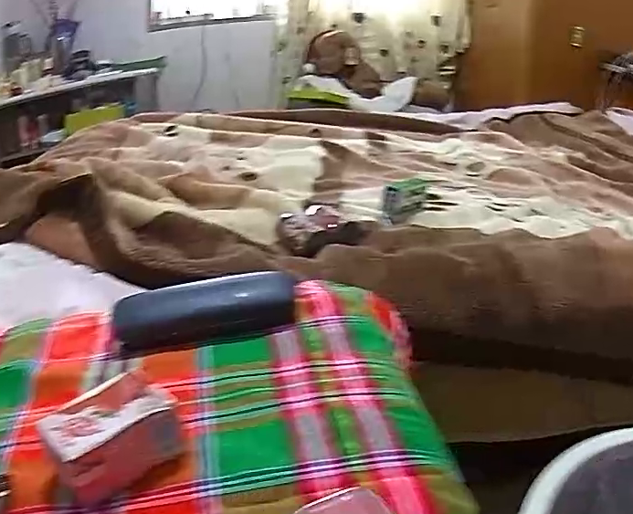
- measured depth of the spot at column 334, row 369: 37 centimetres.
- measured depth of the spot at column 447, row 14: 253 centimetres.
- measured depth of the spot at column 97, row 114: 226 centimetres.
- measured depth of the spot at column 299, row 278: 67 centimetres.
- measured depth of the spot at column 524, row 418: 68 centimetres.
